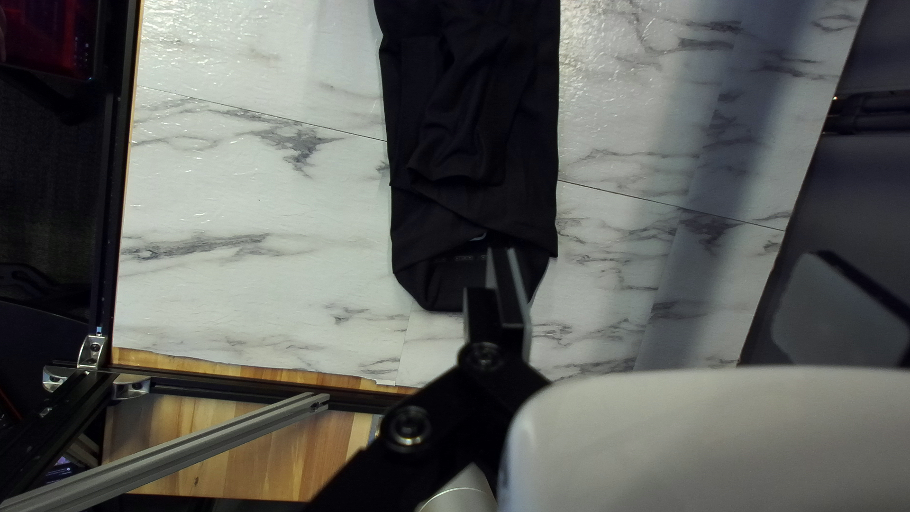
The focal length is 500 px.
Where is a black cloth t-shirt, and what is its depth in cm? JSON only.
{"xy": [469, 50], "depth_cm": 48.0}
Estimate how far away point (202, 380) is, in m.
0.551
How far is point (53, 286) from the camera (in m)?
1.191
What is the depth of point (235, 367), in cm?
55.7
